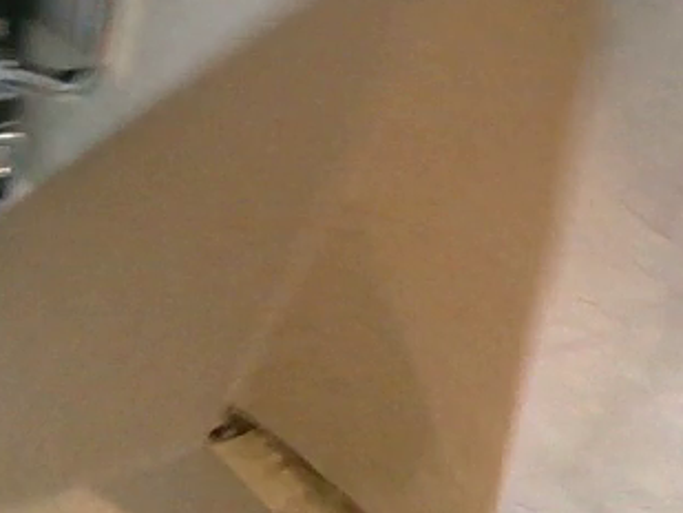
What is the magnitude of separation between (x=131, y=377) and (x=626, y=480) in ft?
0.566

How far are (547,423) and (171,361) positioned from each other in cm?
16.9

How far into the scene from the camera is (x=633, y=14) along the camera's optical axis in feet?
0.597

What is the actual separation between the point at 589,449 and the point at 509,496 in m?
0.042

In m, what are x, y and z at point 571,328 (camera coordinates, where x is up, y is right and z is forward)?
(-0.019, 0.062, 0.228)

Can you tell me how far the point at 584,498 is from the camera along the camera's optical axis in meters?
0.251

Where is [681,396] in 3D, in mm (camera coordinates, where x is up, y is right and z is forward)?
(-36, 87, 213)

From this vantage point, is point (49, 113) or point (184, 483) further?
point (49, 113)

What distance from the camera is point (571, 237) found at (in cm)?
21.6

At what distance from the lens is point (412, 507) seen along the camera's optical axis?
0.087m

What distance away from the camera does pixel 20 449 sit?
11.9cm

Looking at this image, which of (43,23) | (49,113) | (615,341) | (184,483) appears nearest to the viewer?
(184,483)

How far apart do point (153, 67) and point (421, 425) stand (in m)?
0.236

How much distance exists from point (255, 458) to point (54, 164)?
31.5cm

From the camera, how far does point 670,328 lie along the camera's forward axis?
207mm

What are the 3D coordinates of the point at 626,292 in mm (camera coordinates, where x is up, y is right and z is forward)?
(-9, 72, 212)

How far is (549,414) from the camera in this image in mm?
246

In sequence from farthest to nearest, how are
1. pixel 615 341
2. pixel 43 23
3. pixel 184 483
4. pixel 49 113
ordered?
1. pixel 49 113
2. pixel 43 23
3. pixel 615 341
4. pixel 184 483

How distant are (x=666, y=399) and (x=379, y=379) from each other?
0.149m

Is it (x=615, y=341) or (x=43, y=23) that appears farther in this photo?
(x=43, y=23)

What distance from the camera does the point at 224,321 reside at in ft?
0.334

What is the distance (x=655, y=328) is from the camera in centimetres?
21.0
